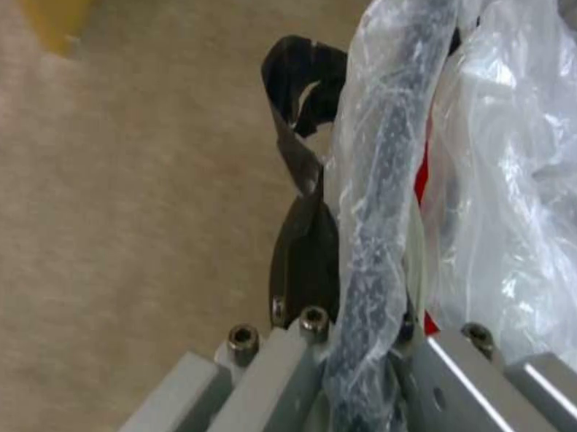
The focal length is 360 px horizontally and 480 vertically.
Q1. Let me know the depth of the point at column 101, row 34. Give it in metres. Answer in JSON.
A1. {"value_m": 0.446}

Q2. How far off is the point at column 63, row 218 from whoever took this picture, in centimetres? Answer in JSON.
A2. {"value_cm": 37.4}

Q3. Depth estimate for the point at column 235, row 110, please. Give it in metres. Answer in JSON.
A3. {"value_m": 0.448}

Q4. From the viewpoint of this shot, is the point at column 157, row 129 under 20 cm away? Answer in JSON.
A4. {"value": false}

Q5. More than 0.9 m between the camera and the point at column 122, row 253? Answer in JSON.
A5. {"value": false}

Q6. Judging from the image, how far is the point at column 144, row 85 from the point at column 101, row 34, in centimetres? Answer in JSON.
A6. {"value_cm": 7.2}

